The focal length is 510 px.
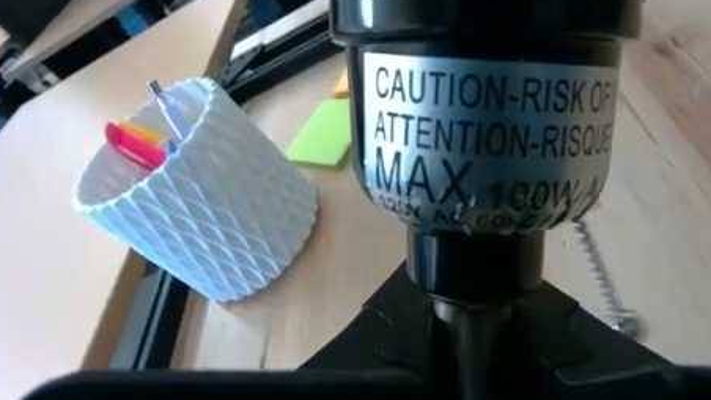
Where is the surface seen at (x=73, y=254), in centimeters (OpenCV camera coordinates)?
(-33.7, 6.4, 65.5)

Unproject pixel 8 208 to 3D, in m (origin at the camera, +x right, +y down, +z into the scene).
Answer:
(-0.568, 0.013, 0.905)

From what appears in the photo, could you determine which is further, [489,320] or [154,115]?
[154,115]

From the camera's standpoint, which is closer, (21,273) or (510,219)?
(510,219)

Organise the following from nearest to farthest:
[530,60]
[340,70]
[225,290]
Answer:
[530,60] < [225,290] < [340,70]

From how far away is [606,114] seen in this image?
66mm

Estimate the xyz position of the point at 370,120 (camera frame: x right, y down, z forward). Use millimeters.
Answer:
(2, -11, 71)

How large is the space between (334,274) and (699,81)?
0.869ft

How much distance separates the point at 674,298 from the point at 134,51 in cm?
118.2

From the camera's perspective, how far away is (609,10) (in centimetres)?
5.9

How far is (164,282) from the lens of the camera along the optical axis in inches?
17.10

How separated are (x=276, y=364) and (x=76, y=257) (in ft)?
1.369

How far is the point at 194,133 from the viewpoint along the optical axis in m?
0.316

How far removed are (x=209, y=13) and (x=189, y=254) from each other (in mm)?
836

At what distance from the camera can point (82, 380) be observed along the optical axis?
0.123ft

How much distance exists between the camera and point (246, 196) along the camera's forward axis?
0.343 meters

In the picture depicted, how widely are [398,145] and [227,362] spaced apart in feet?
1.075

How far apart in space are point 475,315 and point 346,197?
1.084 ft

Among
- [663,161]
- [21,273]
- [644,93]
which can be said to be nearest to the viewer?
[663,161]

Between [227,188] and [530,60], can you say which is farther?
[227,188]

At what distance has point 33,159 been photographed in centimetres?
102.0

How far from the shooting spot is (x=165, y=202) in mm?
317

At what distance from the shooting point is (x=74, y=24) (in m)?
2.051
